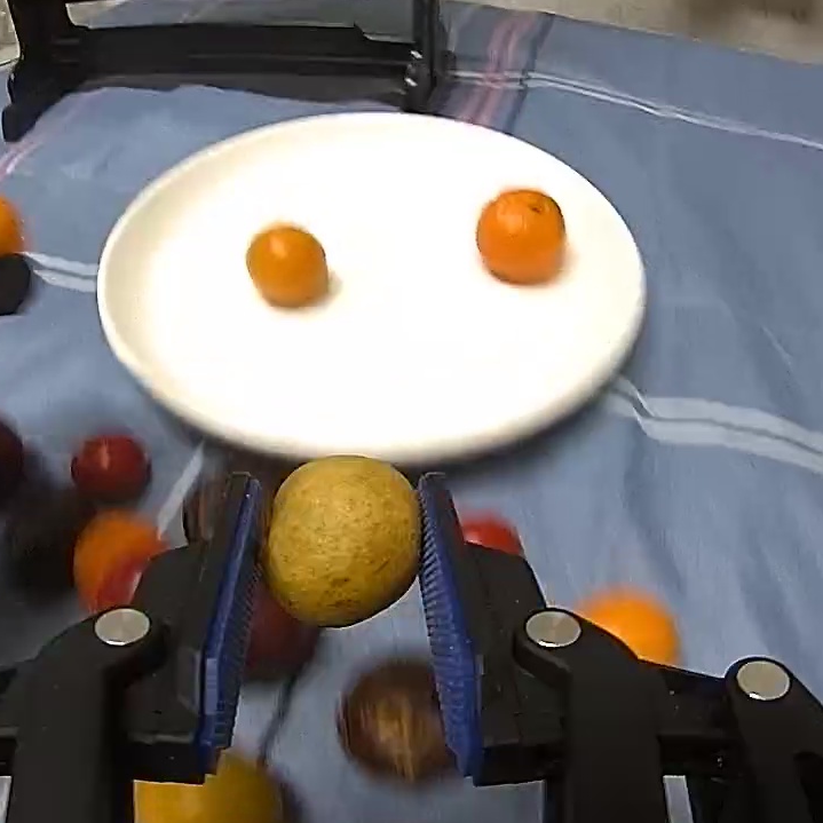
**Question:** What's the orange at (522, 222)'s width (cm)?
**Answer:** roughly 4 cm

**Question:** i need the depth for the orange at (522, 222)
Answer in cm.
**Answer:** roughly 33 cm

